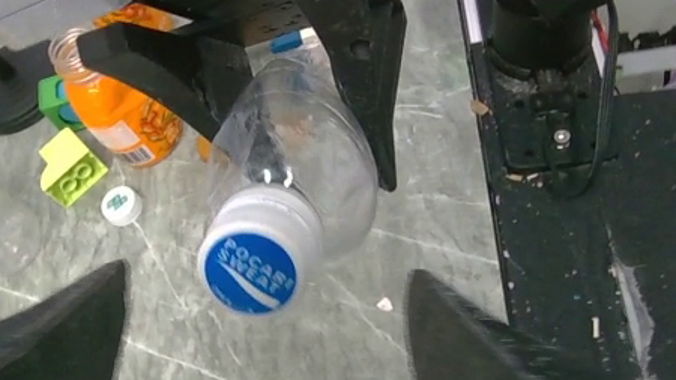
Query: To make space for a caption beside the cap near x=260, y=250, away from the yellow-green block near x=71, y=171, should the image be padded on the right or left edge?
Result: right
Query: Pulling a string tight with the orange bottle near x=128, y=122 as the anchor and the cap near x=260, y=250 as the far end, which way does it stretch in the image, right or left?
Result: right
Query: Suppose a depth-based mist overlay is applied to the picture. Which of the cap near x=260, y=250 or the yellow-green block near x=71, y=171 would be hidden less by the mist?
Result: the cap
